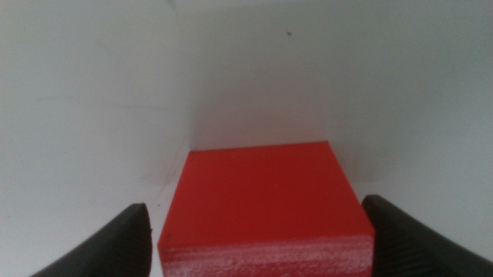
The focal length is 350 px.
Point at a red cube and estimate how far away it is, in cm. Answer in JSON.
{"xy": [266, 203], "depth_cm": 10.1}
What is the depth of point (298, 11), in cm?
11.1
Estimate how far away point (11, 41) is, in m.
0.114
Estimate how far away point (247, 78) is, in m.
0.119
